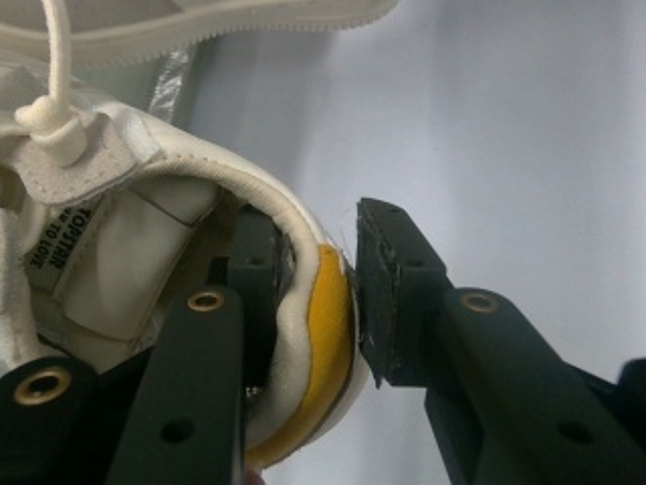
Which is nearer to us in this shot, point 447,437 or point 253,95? point 447,437
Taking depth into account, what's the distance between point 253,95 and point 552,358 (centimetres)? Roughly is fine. about 19 centimetres
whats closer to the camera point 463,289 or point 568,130 point 463,289
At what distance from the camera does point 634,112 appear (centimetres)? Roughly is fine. about 21 centimetres
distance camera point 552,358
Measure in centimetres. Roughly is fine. about 6 centimetres
